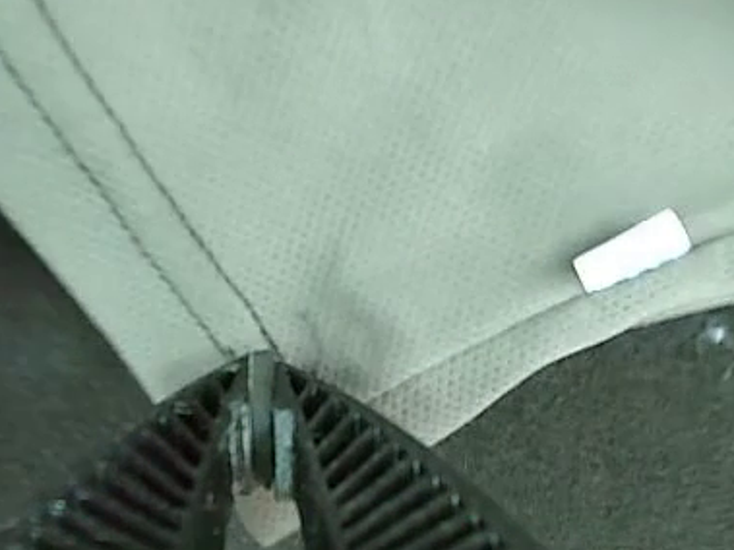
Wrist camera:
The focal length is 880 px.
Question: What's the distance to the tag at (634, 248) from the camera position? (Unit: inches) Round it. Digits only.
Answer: 6

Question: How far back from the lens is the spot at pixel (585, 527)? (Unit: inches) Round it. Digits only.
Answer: 7

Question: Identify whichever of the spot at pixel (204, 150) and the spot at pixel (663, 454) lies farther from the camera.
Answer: spot at pixel (663, 454)

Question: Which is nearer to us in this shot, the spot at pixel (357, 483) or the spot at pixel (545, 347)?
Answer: spot at pixel (357, 483)

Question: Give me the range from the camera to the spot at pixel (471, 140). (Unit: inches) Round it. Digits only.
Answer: 5

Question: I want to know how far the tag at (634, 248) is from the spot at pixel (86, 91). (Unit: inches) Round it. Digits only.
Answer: 3

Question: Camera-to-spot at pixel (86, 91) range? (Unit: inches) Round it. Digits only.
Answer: 5

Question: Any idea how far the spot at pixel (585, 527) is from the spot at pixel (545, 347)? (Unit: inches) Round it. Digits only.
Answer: 2

